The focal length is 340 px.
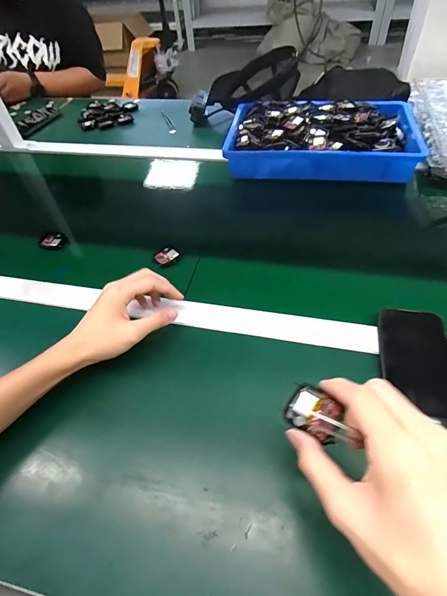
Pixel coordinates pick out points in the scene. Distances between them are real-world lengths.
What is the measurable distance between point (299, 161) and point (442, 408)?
47.9 cm

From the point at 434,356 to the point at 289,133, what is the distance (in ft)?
1.61

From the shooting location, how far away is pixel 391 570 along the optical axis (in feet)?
0.65

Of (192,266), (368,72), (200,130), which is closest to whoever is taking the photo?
(192,266)

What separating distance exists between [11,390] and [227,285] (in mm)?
323

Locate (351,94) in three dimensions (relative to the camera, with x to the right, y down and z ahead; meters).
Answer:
(0.297, -0.475, 0.781)

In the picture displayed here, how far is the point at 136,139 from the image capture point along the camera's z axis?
36.12 inches

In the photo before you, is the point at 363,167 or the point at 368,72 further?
the point at 368,72

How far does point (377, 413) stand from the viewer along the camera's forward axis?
22.2 centimetres

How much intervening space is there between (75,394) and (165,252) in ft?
0.84

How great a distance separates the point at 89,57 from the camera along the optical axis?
3.757 ft

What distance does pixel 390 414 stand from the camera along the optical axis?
21.8cm

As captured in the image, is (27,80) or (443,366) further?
(27,80)

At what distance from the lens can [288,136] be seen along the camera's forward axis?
66.8cm

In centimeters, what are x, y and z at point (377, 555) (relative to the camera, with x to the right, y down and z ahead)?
(9.0, 15.1, 20.3)

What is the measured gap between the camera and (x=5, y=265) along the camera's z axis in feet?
3.34

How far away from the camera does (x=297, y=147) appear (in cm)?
65.5

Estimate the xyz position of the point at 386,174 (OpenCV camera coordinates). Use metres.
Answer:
(0.306, -0.232, 0.633)

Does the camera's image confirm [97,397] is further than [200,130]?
No

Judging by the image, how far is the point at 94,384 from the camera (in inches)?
17.66

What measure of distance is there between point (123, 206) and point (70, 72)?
506 mm

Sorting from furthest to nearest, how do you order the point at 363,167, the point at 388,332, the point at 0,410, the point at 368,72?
1. the point at 368,72
2. the point at 363,167
3. the point at 388,332
4. the point at 0,410

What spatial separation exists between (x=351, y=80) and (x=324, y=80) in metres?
0.06
